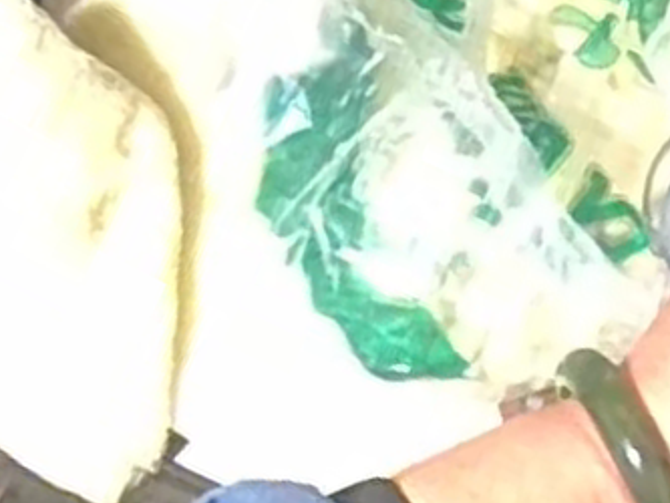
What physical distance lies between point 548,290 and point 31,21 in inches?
10.05

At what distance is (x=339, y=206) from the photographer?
0.540 metres

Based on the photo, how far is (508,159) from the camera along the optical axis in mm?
504

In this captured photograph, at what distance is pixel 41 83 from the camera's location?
62.2 cm

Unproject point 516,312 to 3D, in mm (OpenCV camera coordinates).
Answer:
(71, 24, 541)

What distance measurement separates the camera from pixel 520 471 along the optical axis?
1.259 ft

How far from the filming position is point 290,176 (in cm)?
54.4

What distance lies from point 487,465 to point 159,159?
29.6 cm

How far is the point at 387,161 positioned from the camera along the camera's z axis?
0.537 meters

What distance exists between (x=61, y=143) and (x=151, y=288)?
0.074 m

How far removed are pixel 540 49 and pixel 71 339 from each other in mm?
240

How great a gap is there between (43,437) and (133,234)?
0.094 metres

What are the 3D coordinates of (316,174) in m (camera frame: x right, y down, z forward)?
(-0.007, -0.030, 0.539)

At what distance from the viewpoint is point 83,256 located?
2.071ft

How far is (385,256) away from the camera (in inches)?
21.26

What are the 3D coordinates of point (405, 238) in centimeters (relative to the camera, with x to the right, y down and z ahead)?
(2.7, -0.5, 53.9)

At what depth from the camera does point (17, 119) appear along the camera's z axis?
24.62 inches
